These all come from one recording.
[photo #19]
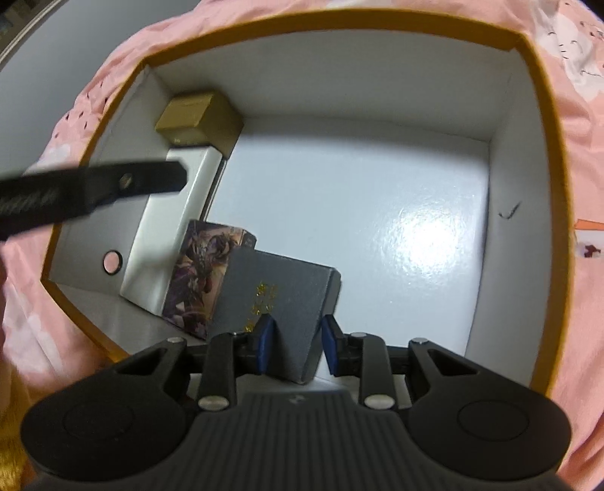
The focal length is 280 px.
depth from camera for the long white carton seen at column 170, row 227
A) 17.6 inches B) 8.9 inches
B
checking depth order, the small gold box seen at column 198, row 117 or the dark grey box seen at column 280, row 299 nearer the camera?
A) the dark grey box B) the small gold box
A
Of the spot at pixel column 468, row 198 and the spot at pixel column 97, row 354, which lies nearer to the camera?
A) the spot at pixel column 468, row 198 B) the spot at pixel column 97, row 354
A
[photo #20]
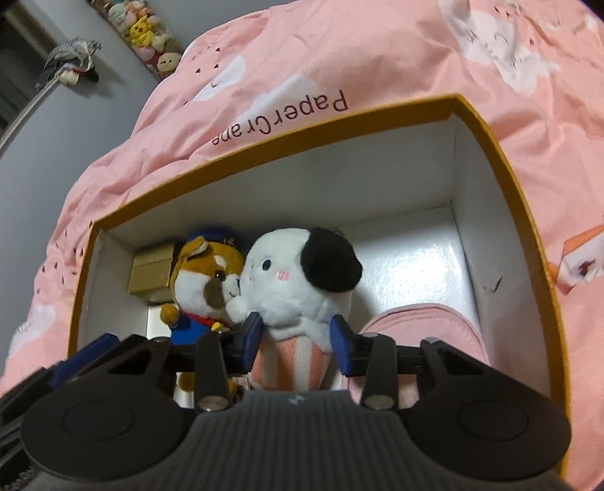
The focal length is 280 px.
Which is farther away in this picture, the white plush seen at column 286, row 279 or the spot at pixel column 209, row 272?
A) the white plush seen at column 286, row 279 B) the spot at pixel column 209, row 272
B
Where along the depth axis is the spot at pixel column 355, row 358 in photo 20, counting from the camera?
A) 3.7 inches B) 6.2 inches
A
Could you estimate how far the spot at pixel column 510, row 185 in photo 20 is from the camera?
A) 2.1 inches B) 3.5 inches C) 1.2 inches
B
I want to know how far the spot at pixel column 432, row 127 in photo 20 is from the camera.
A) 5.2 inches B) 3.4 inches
A
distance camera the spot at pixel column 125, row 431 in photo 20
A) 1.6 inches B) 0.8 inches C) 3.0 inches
A
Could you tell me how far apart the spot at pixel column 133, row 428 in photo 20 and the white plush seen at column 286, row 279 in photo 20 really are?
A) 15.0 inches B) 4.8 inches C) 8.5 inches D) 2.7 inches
B
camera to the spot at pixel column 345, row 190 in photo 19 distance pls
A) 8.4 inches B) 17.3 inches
A
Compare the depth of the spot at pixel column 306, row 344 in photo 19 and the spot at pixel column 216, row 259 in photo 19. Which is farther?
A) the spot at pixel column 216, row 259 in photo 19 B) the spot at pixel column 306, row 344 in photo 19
A
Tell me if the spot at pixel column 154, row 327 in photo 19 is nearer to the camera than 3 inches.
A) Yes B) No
B
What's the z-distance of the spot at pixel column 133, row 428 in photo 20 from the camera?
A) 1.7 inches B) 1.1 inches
A
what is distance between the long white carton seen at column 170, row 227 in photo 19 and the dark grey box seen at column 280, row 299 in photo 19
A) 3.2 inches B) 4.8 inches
B
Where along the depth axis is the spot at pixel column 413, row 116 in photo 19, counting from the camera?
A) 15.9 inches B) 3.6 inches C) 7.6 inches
C
